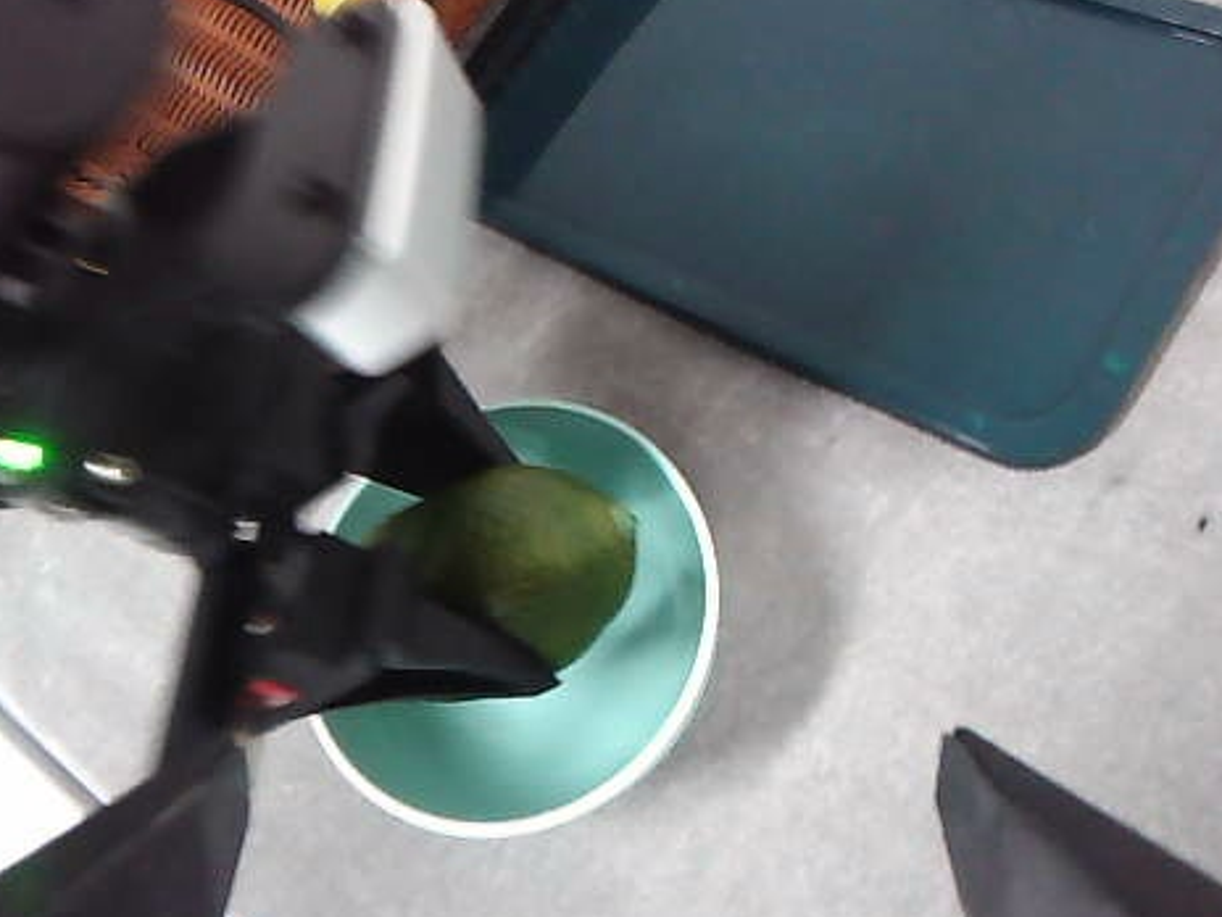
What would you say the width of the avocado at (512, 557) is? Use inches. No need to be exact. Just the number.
2
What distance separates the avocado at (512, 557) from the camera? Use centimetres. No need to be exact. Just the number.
26
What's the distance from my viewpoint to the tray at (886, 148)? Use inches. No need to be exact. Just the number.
15
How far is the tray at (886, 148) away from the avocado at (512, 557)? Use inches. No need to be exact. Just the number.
9
